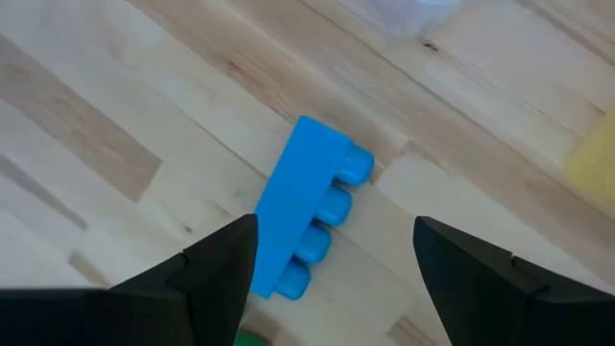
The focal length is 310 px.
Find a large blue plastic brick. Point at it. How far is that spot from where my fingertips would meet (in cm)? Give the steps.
Where the fingertips would meet: pixel (338, 229), depth ≈ 10.9 cm
Large blue plastic brick: pixel (304, 203), depth ≈ 21.3 cm
Ahead = object depth − fingertip depth = 21.3 − 10.9 = 10.4 cm
Right of the fingertips ≈ -1.3 cm
Down from the fingertips ≈ 0.0 cm
Straight-line distance = √(ahead² + right² + down²) = √(10.4² + (-1.3)² + 0.0²) = 10.5 cm
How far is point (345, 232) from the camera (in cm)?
24.3
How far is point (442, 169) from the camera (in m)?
0.227
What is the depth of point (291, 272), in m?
0.224
